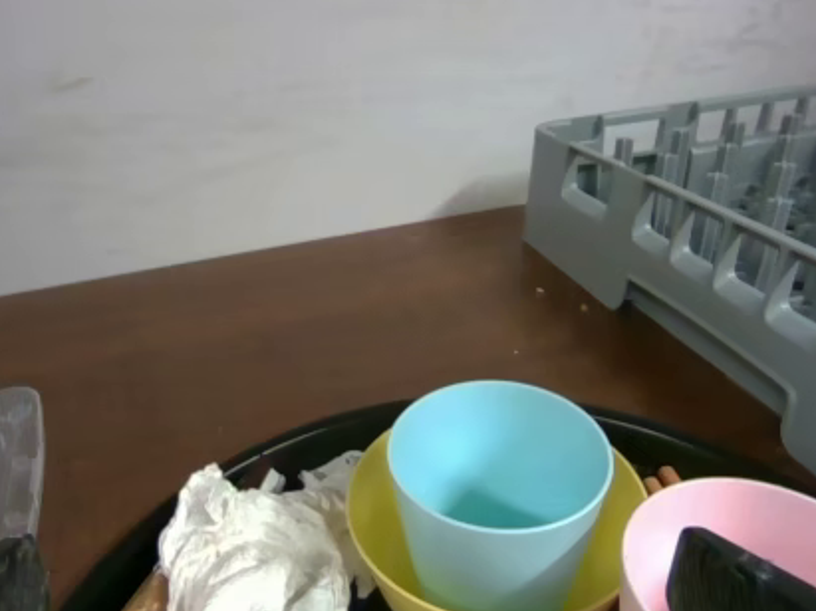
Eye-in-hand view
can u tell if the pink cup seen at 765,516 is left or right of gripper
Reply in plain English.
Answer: Relative to the end effector, the pink cup seen at 765,516 falls on the right.
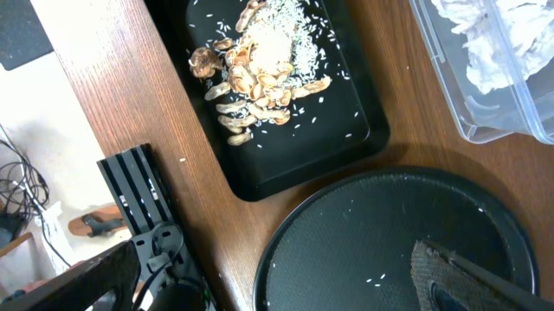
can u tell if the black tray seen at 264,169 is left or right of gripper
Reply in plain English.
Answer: Relative to the end effector, the black tray seen at 264,169 falls on the left.
